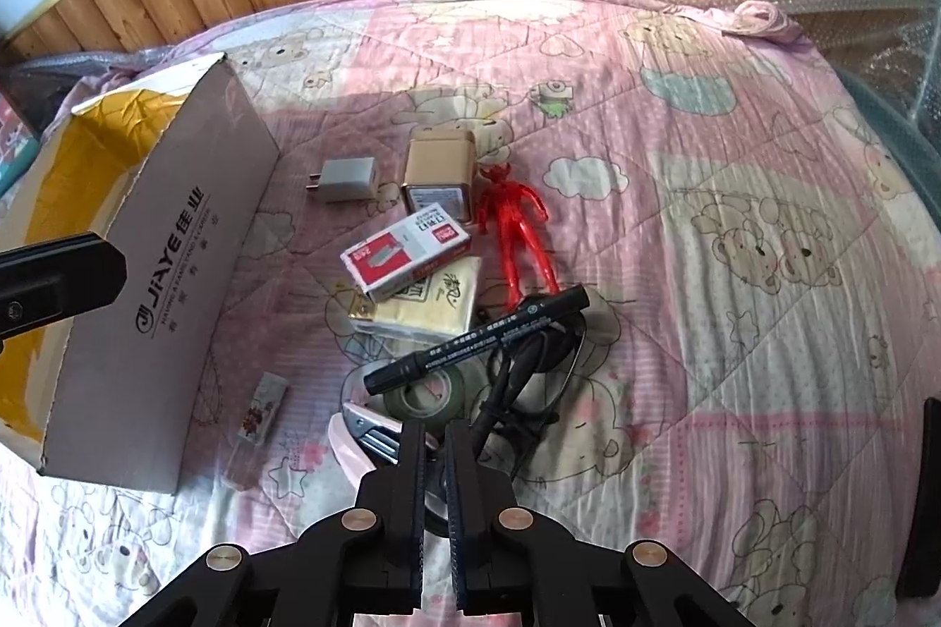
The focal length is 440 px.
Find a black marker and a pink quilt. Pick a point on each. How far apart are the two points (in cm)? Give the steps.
Black marker: pixel (541, 313), depth ~ 23.4 cm
Pink quilt: pixel (776, 322), depth ~ 23.5 cm
Gap across the image ~ 18.5 cm
Depth gap = 23.5 - 23.4 = 0.1 cm
Total distance = sqrt(gap across the image**2 + depth gap**2) = sqrt(18.5**2 + 0.1**2) = 18.5 cm
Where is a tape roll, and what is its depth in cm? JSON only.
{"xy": [435, 399], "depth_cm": 25.6}
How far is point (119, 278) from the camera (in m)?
0.104
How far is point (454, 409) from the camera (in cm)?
24.6
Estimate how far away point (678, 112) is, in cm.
32.0
